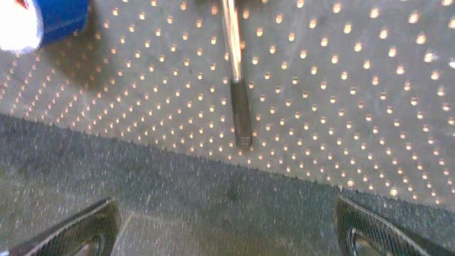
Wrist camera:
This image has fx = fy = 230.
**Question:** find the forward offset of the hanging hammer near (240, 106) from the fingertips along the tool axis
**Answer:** It's 14.9 centimetres.

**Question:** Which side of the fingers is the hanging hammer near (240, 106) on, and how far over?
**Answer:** About 1.2 centimetres right, I think.

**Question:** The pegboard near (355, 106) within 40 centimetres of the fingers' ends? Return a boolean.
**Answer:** True

